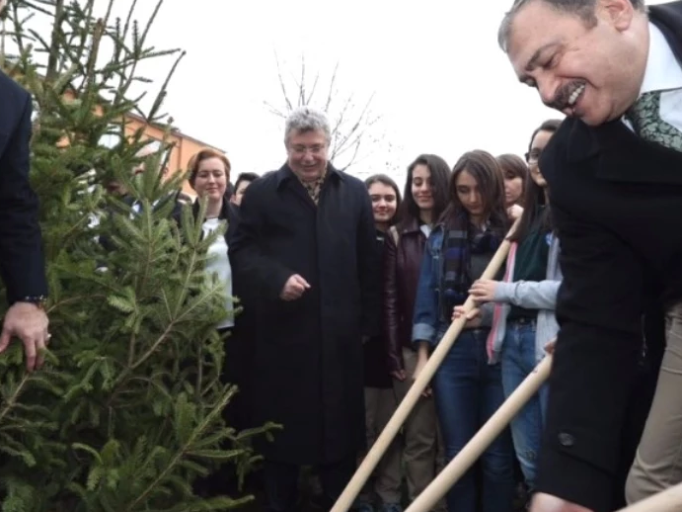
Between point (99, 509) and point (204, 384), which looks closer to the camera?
point (99, 509)

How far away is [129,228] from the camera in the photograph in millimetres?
2573

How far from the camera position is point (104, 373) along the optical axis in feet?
7.85

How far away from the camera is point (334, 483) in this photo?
174 inches

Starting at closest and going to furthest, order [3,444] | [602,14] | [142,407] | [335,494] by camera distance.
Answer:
[602,14]
[3,444]
[142,407]
[335,494]

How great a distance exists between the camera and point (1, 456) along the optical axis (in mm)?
2439

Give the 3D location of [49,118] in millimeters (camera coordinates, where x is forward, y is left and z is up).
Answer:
(2780, 1142, 539)

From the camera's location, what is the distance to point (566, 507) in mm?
1857

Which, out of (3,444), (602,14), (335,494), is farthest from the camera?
(335,494)

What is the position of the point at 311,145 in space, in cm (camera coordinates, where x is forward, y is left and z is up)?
(449, 19, 68)

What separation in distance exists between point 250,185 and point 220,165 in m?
0.53

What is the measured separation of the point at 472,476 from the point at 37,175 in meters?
2.71

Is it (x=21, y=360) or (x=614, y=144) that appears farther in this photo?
(x=21, y=360)

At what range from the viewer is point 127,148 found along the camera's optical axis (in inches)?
113

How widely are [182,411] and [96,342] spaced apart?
403mm

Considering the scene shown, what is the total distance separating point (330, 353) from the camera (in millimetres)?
4381

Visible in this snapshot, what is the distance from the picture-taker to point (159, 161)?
9.47 feet

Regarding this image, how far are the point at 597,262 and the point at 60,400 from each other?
1.76 meters

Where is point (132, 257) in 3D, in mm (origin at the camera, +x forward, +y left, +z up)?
(2609, 753, -5)

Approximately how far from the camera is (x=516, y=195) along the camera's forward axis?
4700 millimetres

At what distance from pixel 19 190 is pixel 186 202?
0.96 m

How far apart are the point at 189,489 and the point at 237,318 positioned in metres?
2.42

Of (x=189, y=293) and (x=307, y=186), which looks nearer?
(x=189, y=293)
